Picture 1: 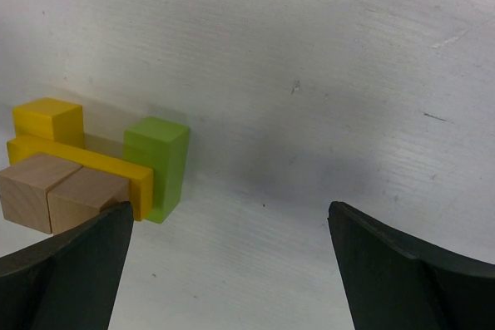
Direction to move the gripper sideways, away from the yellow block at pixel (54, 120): right.
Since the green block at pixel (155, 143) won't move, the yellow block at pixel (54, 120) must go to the right in the image to meet it.
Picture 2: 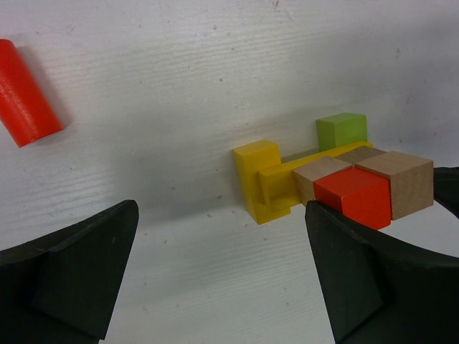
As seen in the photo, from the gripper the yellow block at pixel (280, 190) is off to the right.
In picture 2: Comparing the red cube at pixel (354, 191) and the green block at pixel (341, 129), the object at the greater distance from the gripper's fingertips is the green block.
